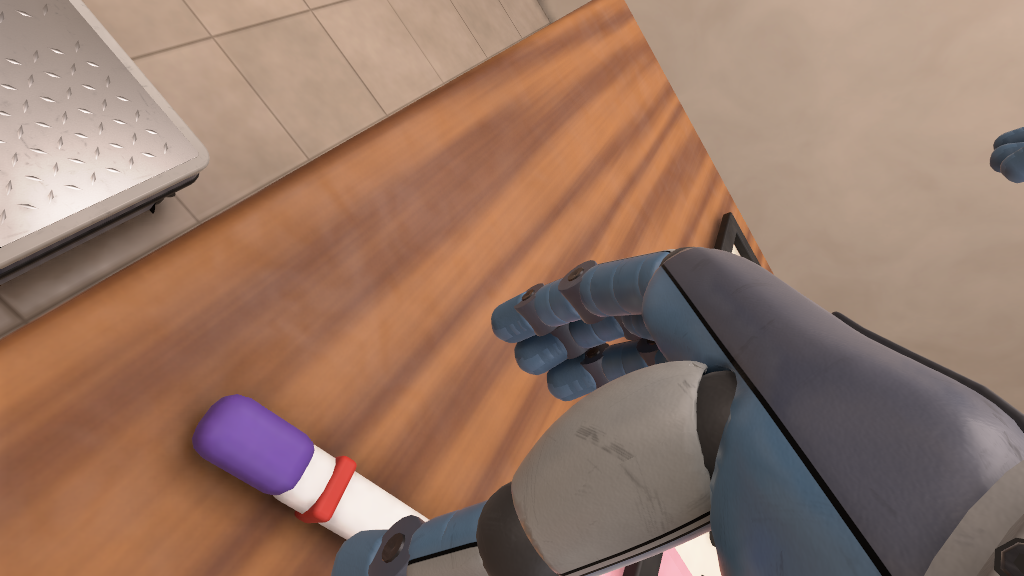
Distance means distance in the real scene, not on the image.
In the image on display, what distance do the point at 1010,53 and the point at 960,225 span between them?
625mm

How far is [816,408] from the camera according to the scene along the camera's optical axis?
6.4 cm

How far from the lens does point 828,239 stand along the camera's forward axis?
2.328 meters

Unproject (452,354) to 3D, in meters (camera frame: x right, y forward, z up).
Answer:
(-0.039, 0.356, -0.043)

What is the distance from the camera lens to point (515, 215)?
452mm

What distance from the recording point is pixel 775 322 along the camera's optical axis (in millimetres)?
81

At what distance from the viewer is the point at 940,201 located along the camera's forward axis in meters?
2.076

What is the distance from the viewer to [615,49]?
0.725m

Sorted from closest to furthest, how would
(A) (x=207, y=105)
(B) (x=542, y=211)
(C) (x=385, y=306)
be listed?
(C) (x=385, y=306), (B) (x=542, y=211), (A) (x=207, y=105)

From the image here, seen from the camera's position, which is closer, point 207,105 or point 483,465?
point 483,465

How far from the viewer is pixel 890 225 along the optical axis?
219.6 cm

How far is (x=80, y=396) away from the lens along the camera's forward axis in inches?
8.29

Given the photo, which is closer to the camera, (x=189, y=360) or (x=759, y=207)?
(x=189, y=360)

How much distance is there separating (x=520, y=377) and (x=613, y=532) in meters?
0.320

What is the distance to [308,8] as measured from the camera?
134.3 cm

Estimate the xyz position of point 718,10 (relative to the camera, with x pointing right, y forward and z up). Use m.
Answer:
(0.767, 2.026, 1.031)

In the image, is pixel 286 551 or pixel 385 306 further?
pixel 385 306

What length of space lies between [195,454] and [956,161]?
2.534 meters

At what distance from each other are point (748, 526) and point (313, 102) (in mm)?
1379

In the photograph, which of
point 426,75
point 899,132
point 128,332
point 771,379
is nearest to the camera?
point 771,379

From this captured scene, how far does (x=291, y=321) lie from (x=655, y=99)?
2.157 feet

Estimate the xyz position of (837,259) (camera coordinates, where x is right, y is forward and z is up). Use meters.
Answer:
(1.409, 2.360, 0.123)

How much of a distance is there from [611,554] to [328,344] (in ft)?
0.793
